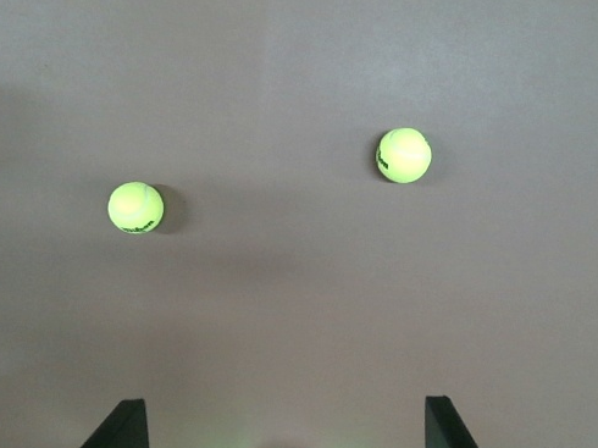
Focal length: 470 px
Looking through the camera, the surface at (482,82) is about 23.6 in away.
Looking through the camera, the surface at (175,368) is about 28.3 in away.
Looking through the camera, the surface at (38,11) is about 24.2 in away.
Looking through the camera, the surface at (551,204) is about 24.7 in away.
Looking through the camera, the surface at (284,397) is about 28.3 in away.
